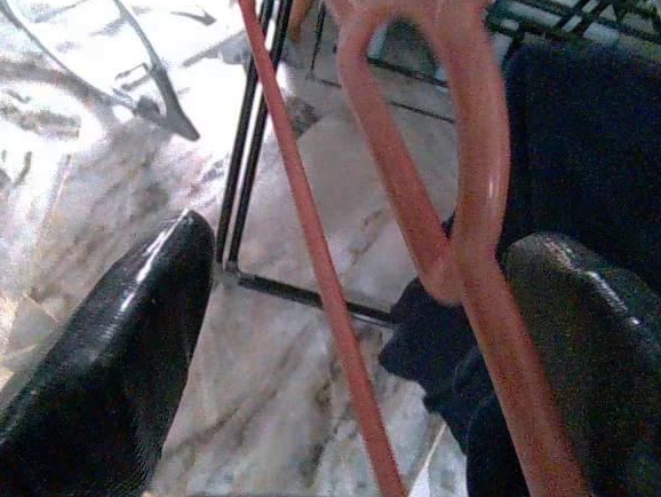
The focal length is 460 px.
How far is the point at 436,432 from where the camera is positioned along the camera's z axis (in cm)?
80.5

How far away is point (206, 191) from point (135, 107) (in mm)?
270

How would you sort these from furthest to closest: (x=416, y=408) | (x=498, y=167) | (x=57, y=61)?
1. (x=57, y=61)
2. (x=416, y=408)
3. (x=498, y=167)

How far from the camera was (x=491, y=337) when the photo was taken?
0.296 ft

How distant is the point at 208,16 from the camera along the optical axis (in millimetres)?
1238

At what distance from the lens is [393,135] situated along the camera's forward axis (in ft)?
0.469

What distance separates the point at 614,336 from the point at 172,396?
0.227 ft

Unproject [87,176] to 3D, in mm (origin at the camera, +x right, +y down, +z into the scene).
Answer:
(-480, -141, 906)

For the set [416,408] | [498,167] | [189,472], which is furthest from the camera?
[416,408]

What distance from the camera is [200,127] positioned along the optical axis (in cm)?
103.7

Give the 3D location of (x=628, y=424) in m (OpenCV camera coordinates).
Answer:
(0.041, 0.024, 0.065)

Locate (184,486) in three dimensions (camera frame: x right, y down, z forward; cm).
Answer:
(-21.1, 34.3, 67.3)

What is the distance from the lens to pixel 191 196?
937 mm

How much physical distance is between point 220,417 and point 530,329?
28.38 inches

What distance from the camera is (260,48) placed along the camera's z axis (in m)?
0.185

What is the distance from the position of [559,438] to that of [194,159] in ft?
3.246

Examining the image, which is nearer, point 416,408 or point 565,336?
point 565,336

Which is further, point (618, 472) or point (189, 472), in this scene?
point (189, 472)

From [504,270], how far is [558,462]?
1.47 inches

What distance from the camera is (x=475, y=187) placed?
9.2 centimetres

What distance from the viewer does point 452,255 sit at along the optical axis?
97 millimetres

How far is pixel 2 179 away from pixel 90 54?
0.396 meters

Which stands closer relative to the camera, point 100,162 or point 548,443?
point 548,443
